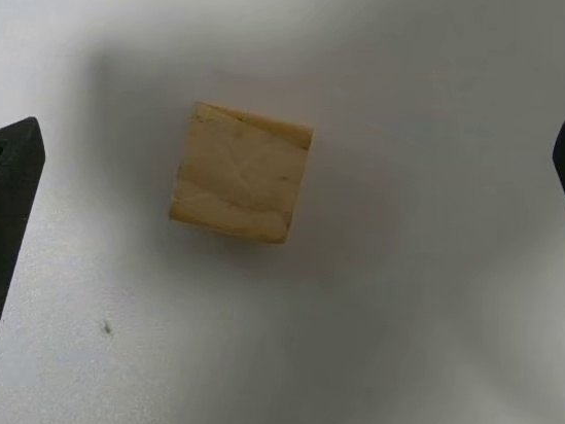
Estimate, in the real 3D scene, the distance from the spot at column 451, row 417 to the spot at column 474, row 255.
1.6 inches
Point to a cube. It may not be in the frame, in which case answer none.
column 242, row 171
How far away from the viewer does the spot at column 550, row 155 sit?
6.6 inches
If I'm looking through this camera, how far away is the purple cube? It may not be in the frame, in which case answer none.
none
